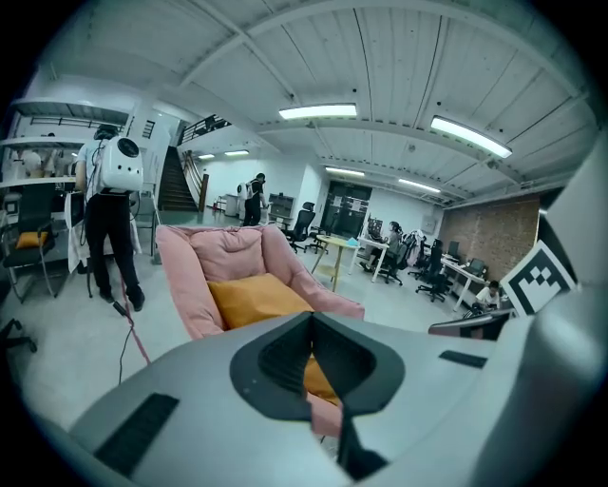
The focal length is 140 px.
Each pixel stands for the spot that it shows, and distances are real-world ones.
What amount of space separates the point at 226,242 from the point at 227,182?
516.9 centimetres

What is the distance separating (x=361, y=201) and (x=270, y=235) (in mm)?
4402

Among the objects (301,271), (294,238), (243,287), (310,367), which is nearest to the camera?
(310,367)

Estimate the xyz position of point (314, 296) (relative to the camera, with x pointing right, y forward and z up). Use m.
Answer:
(0.042, 0.679, -0.262)

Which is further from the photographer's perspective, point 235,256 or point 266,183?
point 266,183

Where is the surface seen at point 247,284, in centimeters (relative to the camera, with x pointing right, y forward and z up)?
(-20.2, 46.3, -14.4)

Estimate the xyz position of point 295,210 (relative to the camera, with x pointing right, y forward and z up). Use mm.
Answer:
(-289, 3937, 902)

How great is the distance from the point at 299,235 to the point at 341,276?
1.194m

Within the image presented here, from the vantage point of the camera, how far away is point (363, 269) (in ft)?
10.390

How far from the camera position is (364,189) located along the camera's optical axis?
437.1 cm

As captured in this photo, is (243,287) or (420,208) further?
(420,208)

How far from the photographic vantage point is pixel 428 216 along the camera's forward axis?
3.888 m

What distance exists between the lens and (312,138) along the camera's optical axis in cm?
309.8

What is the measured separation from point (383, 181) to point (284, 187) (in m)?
3.043

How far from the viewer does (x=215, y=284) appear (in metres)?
0.392

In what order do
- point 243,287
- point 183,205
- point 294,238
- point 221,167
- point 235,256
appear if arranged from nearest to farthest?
1. point 243,287
2. point 235,256
3. point 294,238
4. point 183,205
5. point 221,167

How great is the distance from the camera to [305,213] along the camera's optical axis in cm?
292.1

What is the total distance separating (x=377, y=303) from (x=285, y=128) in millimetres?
3645

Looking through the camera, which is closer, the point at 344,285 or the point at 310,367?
the point at 310,367

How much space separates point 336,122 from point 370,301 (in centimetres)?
303.8

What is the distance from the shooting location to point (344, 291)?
198.6 centimetres

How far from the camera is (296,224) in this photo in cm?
294.8

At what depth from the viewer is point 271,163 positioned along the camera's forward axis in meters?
4.008
